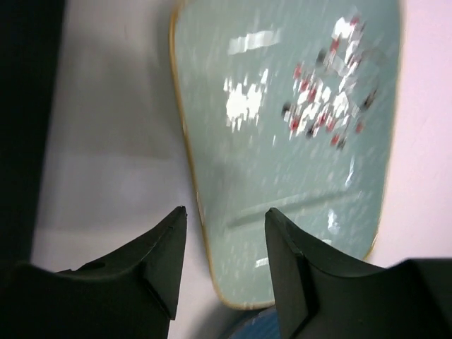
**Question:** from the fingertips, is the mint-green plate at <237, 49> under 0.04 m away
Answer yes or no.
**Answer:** no

